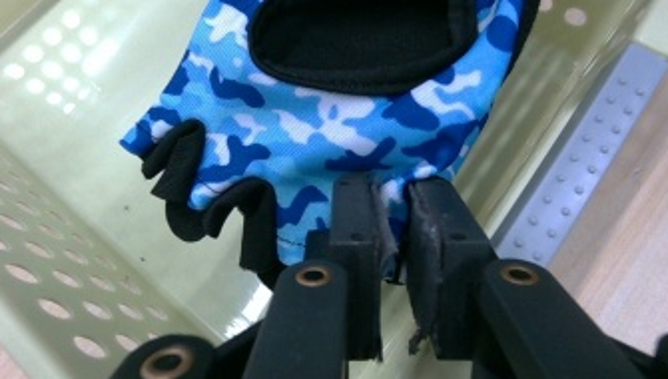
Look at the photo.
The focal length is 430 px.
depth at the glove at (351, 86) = 3 in
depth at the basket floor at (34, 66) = 9 in
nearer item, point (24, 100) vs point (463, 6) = Point (463, 6)
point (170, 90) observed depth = 4 in
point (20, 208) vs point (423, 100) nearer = Point (423, 100)
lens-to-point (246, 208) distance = 4 in
